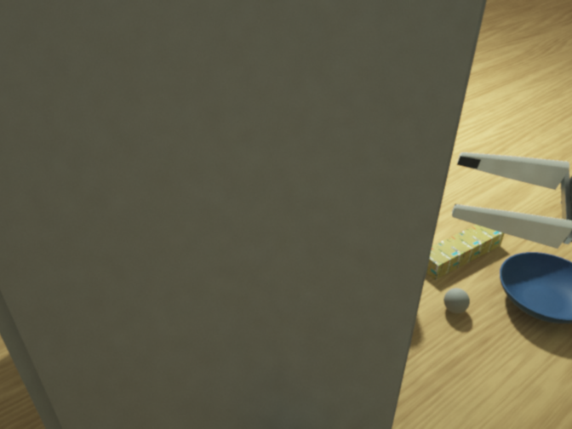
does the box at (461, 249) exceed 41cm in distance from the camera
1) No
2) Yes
2)
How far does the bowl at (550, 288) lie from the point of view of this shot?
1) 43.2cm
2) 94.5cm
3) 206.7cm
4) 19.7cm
2)
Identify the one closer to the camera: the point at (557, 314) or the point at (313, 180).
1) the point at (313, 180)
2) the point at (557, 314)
1)
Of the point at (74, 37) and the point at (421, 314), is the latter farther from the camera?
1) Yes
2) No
1)
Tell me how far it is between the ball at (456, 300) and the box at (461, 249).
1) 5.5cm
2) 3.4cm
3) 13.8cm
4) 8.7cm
3)
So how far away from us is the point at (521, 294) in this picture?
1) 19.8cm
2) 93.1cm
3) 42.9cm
2)
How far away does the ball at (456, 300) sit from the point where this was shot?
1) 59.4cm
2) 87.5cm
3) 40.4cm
2)
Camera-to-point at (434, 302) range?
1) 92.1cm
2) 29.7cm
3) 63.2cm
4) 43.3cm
1)
